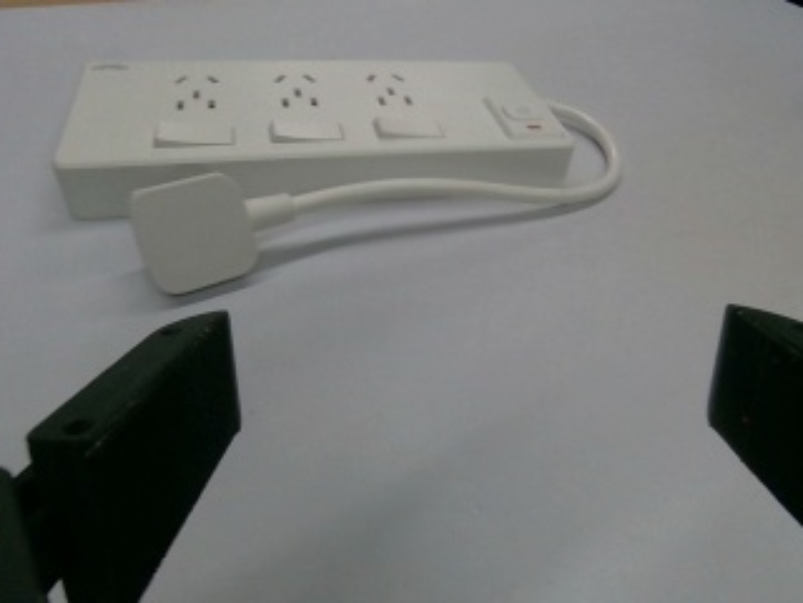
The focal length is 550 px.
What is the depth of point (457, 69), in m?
0.29
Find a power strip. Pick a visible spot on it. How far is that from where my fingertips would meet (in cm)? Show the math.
Where the fingertips would meet: pixel (463, 338), depth ≈ 11.4 cm
Power strip: pixel (304, 126), depth ≈ 22.6 cm
Ahead = object depth - fingertip depth = 22.6 - 11.4 = 11.2 cm
Right of the fingertips ≈ -5.6 cm
Down from the fingertips ≈ -8.0 cm
Straight-line distance = √(ahead² + right² + down²) = √(11.2² + (-5.6)² + (-8.0)²) = 14.9 cm
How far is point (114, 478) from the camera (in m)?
0.06
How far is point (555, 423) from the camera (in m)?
0.17
